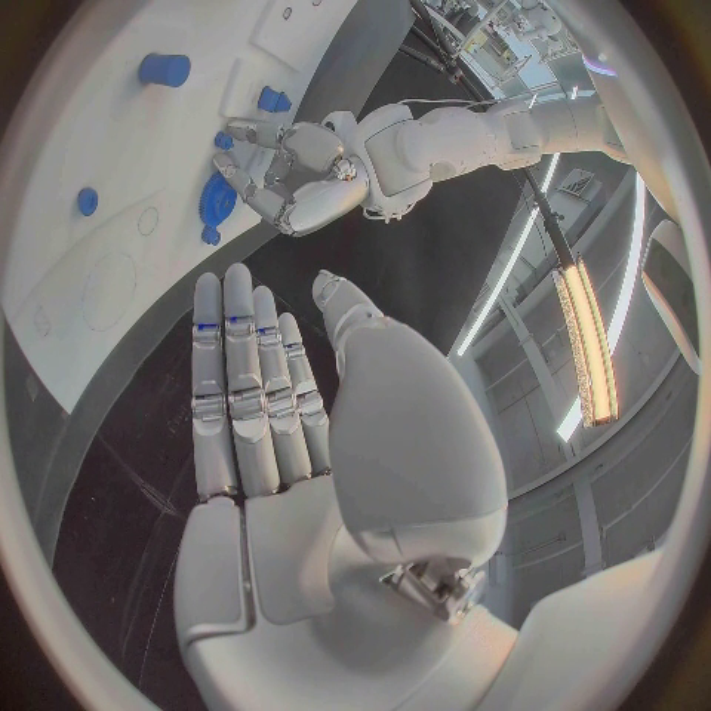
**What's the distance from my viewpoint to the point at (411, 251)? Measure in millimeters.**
937 mm, roughly.

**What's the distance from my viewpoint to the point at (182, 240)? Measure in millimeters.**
176 mm, roughly.

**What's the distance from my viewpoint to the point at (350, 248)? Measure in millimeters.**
882 mm, roughly.

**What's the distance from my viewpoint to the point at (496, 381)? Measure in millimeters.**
2284 mm, roughly.

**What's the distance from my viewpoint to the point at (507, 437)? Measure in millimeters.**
2045 mm, roughly.

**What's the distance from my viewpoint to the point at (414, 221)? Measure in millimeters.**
876 mm, roughly.

